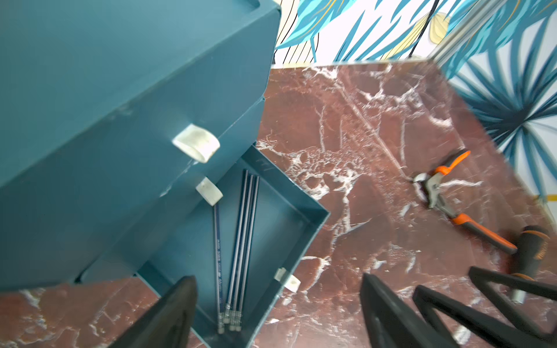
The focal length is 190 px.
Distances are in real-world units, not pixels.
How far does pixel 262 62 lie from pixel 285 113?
240 mm

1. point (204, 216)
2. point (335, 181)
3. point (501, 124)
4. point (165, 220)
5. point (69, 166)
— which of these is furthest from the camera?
point (501, 124)

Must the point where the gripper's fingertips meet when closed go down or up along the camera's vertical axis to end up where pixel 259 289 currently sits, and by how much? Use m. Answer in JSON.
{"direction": "down", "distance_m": 0.095}

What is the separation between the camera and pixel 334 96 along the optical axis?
0.431 meters

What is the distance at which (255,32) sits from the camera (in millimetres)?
118

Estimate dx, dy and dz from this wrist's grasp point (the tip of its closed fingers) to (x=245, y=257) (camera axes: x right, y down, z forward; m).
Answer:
(-0.045, 0.058, 0.173)

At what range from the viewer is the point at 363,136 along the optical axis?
1.331 ft

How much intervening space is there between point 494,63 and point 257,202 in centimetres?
69.9

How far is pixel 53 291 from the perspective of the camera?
0.717 feet

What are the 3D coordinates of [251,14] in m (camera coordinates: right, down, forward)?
(-0.016, -0.086, 0.113)

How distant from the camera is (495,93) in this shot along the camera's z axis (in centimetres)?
51.3

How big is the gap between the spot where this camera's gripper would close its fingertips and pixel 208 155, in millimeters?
74

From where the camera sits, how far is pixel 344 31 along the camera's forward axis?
1.448 feet

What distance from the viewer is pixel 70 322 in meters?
0.212

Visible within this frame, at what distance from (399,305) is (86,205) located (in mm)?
136

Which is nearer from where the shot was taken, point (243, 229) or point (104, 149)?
point (104, 149)

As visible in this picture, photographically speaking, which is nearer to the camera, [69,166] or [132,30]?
[69,166]

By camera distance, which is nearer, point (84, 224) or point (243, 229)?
point (84, 224)

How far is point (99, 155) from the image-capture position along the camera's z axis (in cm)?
7.9

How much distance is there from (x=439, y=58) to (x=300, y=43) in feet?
1.551

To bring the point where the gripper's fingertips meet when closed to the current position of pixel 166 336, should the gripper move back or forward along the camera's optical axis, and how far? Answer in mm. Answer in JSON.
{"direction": "back", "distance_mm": 22}

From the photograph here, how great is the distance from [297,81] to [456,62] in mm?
528

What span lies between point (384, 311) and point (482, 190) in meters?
0.530

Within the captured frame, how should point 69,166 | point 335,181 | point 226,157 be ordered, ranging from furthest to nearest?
point 335,181 > point 226,157 > point 69,166

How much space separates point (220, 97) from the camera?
128 mm

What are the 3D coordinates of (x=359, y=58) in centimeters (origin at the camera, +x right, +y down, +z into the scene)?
(22.0, -28.8, 52.4)

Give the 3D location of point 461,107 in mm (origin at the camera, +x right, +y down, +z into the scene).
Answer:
(490, -163, 519)
